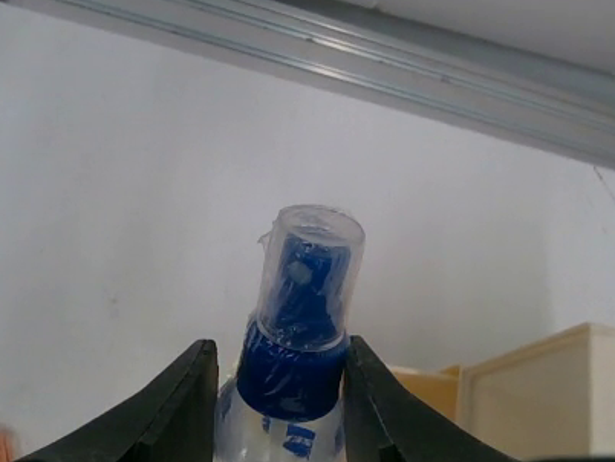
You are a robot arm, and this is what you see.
which of pixel 400,11 and pixel 427,351 does the camera see from farther away
a. pixel 427,351
b. pixel 400,11
=> b. pixel 400,11
How far does pixel 340,81 lie from the point of view of this shot?
a. 168.2 cm
b. 50.4 cm
c. 27.6 cm
d. 92.1 cm
=> b. 50.4 cm
What's the camera's distance to pixel 143,103?
a. 27.9 cm
b. 17.8 cm
c. 43.7 cm
=> c. 43.7 cm
Estimate the distance between the camera and pixel 161,92.
a. 202.4 cm
b. 73.7 cm
c. 122.1 cm
d. 44.4 cm
=> d. 44.4 cm
Work out how far pixel 143,75 is from the camera's viewpoint.
a. 44.6 cm
b. 7.5 cm
c. 24.6 cm
d. 13.6 cm
=> a. 44.6 cm
